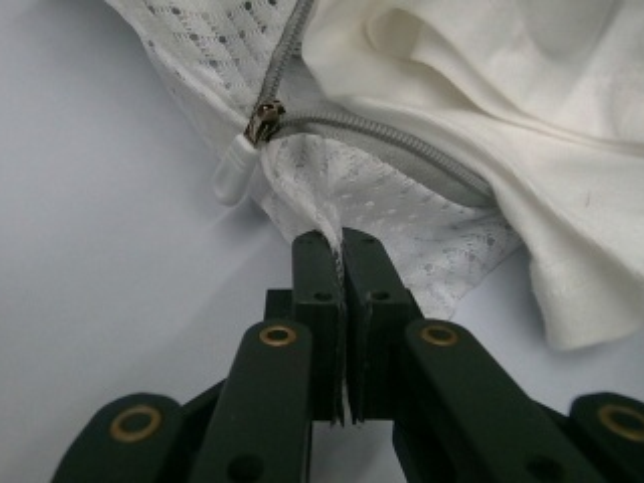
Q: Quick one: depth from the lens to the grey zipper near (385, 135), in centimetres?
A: about 12.3 cm
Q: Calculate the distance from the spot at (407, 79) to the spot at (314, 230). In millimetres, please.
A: about 74 mm
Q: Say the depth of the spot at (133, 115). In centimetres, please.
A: about 14.0 cm
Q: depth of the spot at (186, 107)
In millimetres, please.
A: about 127 mm
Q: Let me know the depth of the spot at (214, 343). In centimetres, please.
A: about 10.3 cm
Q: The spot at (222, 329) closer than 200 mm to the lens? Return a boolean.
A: true
